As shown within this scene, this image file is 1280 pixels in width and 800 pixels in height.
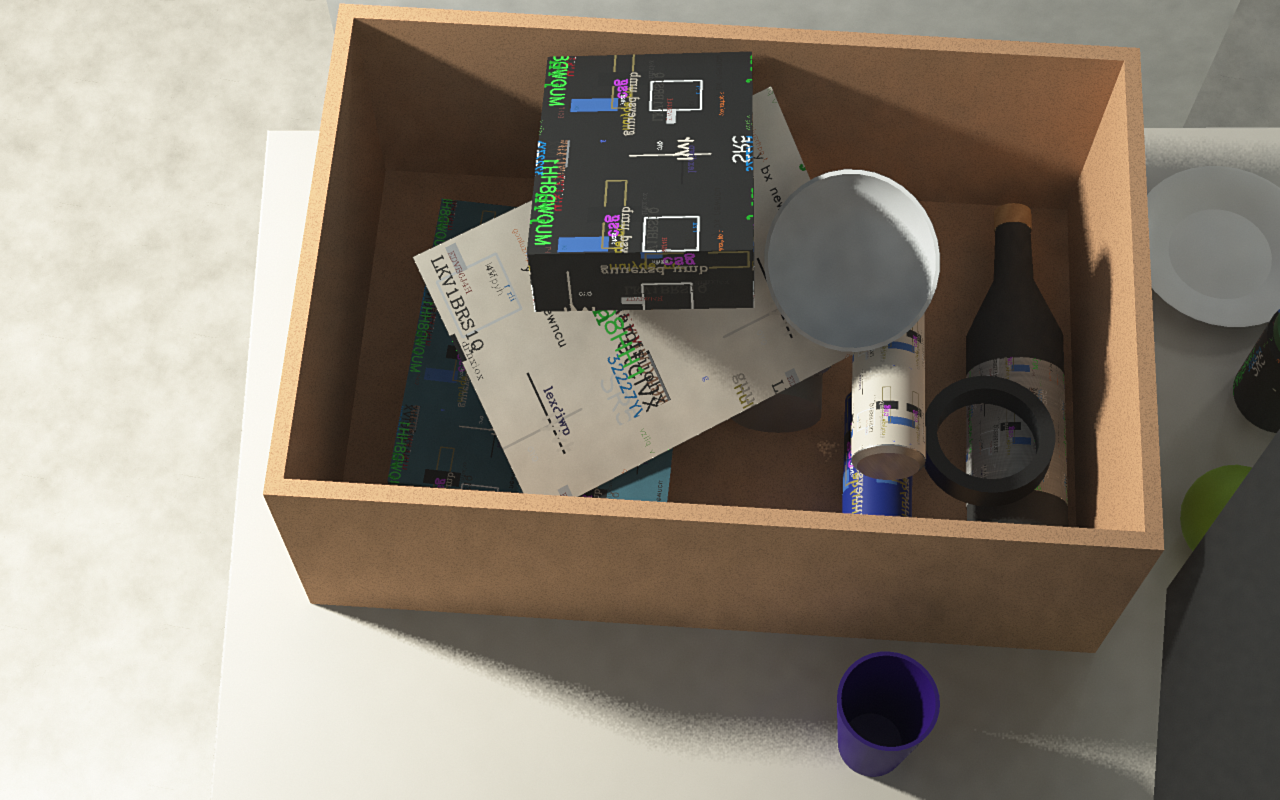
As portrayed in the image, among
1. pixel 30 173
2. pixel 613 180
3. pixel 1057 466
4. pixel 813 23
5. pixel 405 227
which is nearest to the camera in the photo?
pixel 613 180

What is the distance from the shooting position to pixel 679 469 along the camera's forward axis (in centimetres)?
158.8

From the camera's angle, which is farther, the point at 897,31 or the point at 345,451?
the point at 897,31

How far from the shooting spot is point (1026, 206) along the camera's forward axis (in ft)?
5.36

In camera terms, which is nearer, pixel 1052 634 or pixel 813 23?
pixel 1052 634

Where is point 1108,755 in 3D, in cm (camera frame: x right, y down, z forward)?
(34.8, 26.4, 149.5)

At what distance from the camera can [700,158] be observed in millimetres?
1429

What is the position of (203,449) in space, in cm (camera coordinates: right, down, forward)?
(-55.4, 6.3, 255.5)

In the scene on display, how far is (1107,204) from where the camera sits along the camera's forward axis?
152.3 cm

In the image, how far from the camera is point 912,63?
1514 mm

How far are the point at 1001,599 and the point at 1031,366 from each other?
205mm

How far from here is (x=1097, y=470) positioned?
1.50 metres

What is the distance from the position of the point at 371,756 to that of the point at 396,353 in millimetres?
332

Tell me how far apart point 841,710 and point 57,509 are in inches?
56.06

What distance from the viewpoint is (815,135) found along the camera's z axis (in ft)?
5.29

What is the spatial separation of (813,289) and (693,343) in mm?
98

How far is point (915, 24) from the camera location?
2176 millimetres
